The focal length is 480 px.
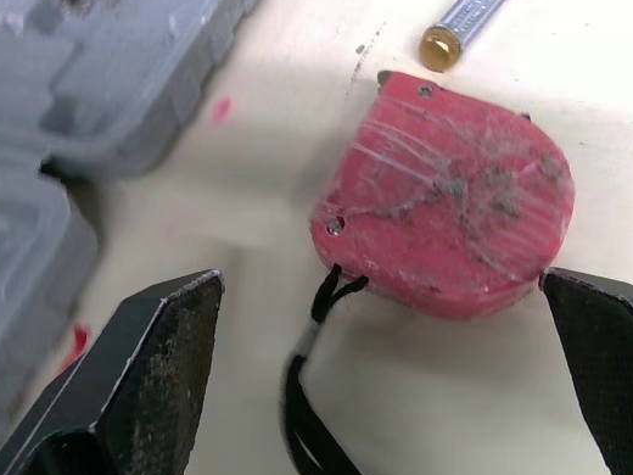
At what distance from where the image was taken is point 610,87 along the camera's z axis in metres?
0.142

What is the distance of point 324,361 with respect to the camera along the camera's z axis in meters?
0.110

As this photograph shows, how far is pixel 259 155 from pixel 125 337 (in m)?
0.086

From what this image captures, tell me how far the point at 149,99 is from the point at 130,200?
0.092 ft

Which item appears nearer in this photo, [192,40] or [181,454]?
[181,454]

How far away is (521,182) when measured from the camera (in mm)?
109

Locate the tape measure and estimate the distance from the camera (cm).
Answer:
(451, 208), 10.8 cm

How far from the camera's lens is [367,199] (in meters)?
0.111

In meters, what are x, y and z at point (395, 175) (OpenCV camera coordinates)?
(0.019, -0.015, 0.113)

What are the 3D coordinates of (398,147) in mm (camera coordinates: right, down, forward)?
(20, -22, 117)

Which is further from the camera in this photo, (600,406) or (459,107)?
(459,107)

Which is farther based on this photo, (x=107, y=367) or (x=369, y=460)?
(x=369, y=460)

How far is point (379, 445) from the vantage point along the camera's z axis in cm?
10.0

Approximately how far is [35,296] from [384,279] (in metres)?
0.077

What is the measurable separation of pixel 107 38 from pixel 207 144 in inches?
2.30

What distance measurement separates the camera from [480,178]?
11.1 centimetres

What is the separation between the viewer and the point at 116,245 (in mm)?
130

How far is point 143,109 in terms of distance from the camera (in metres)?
0.126

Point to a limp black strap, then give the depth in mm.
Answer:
(309, 434), 101 mm
